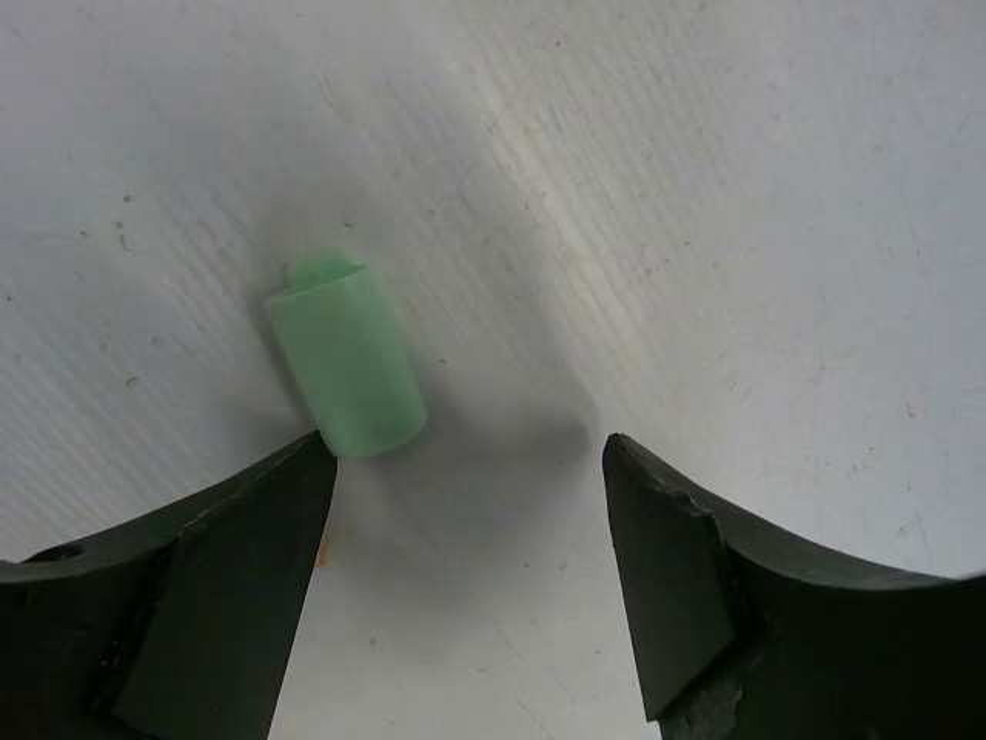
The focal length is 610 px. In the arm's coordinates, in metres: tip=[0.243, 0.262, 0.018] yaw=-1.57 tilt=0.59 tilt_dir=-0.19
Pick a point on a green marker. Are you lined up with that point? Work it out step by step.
Green marker: pixel (336, 332)
Spot straight below the gripper: (466, 438)
Gap right in the image ≈ -0.029 m
Gap up in the image ≈ 0.031 m
Image right, in the arm's axes = (cos(yaw), sin(yaw)) = (cos(-1.57), sin(-1.57)) = (0.001, -1.000)
Image up, in the arm's axes = (-sin(yaw), cos(yaw)) = (1.000, 0.001)
Move = gap right · image right + gap up · image up = -0.029 · (0.001, -1.000) + 0.031 · (1.000, 0.001) = (0.031, 0.029) m
New position = tip + move = (0.243, 0.262) + (0.031, 0.029) = (0.274, 0.291) m
Distance to move = √(0.031² + 0.029²) = 0.042 m
Lined up (within 0.02 m)? 0.042 ≥ 0.02, so no
